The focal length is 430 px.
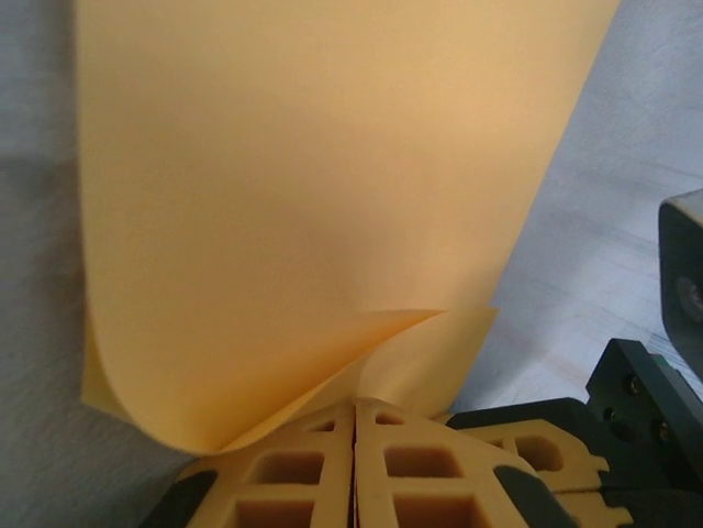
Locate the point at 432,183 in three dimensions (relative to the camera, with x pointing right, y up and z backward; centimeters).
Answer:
(1.6, 1.4, -7.9)

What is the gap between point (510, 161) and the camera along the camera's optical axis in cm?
9.4

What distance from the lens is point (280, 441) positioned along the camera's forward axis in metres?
0.07

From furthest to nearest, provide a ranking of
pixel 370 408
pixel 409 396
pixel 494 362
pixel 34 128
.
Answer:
pixel 494 362 → pixel 409 396 → pixel 370 408 → pixel 34 128

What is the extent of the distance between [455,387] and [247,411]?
0.254ft

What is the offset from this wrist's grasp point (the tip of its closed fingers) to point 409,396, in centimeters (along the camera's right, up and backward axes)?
(1.5, 0.0, -1.4)

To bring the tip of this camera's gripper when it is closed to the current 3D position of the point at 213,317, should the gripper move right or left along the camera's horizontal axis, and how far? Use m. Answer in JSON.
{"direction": "left", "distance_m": 0.019}

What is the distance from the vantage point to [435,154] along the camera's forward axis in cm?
7.6

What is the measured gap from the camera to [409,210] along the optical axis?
7.8 cm

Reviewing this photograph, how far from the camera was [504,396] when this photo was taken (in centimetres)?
17.3

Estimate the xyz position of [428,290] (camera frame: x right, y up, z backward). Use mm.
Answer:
(18, -6, -93)

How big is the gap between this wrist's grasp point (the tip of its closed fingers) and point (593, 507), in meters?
0.06

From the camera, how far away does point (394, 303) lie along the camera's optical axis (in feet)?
0.28

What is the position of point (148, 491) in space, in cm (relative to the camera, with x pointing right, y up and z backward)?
(-2.9, -3.4, -6.3)

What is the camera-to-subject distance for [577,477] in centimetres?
10.1

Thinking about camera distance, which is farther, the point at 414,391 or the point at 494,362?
the point at 494,362

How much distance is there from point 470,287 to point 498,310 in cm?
2.5

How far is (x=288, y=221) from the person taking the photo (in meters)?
0.06

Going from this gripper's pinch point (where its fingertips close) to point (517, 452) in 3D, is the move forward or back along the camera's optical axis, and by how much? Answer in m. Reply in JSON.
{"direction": "forward", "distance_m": 0.022}

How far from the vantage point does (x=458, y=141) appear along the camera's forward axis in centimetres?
7.9

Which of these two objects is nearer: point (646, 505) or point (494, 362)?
point (646, 505)

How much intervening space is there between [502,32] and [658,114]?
120 mm

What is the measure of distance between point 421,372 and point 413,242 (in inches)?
1.57

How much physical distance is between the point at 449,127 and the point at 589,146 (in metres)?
0.07

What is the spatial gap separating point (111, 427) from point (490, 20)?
8.3 centimetres

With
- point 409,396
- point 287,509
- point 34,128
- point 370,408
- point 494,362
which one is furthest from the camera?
point 494,362

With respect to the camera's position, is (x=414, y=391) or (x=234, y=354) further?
(x=414, y=391)
